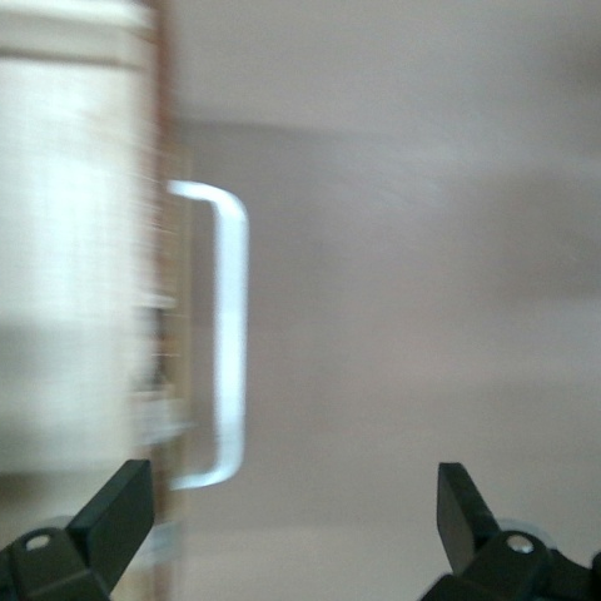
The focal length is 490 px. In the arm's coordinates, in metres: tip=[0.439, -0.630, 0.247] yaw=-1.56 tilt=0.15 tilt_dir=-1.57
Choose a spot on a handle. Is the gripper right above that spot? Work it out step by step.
Handle: at (231, 247)
Where the gripper would land: (269, 353)
Error right in the image ≈ -0.029 m
Error up in the image ≈ 0.091 m
Image right, in the arm's axes = (cos(yaw), sin(yaw)) = (cos(-1.56), sin(-1.56)) = (0.011, -1.000)
Image up, in the arm's axes = (-sin(yaw), cos(yaw)) = (1.000, 0.011)
Move = error right · image right + error up · image up = -0.029 · (0.011, -1.000) + 0.091 · (1.000, 0.011) = (0.091, 0.030) m
Goal = tip + move = (0.439, -0.630) + (0.091, 0.030) = (0.530, -0.600) m
Length of the move = √(0.091² + 0.030²) = 0.096 m
Lined up (within 0.02 m)? 0.096 ≥ 0.02, so no
